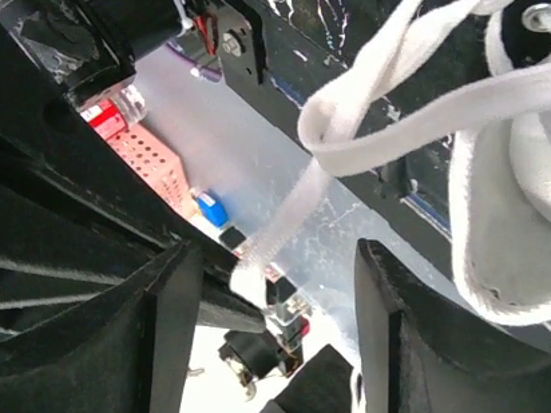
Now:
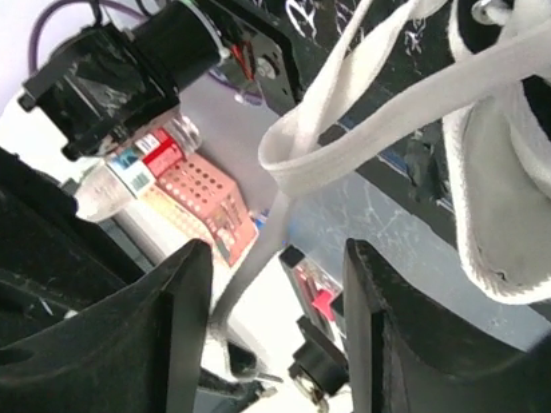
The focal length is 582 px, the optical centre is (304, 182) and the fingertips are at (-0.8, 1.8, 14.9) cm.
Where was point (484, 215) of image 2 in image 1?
[480, 229]
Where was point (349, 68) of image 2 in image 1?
[397, 58]
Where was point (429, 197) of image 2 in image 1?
[394, 194]
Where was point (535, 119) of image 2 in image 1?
out of view
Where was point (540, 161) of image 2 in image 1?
out of view
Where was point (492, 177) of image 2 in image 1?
[488, 188]
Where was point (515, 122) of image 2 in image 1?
out of view
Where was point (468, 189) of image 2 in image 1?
[471, 201]
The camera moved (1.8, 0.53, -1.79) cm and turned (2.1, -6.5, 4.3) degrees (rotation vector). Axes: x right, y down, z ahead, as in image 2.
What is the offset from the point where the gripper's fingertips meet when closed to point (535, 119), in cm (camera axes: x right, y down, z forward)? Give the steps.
Same point in image 1: out of view, so can't triangulate
Depth ≈ 13.4 cm
Right of the camera = (x - centre x) * depth / focal length = (535 - 304) * 13.4 / 582 = 5.3 cm
Down from the camera = (y - centre y) * depth / focal length = (119 - 182) * 13.4 / 582 = -1.5 cm
From the fingertips = (right, down, depth) - fingertips = (5.3, -1.5, 13.4) - (-0.8, 1.8, 14.9) = (6.1, -3.3, -1.5) cm
Would the fingertips close on that exact spot? no
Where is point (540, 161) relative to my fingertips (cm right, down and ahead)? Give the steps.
Same point in image 1: out of view, so can't triangulate
Depth ≈ 13.9 cm
Right of the camera = (x - centre x) * depth / focal length = (540 - 304) * 13.9 / 582 = 5.6 cm
Down from the camera = (y - centre y) * depth / focal length = (161 - 182) * 13.9 / 582 = -0.5 cm
From the fingertips = (right, down, depth) - fingertips = (5.6, -0.5, 13.9) - (-0.8, 1.8, 14.9) = (6.4, -2.3, -1.0) cm
Would the fingertips close on that exact spot? no
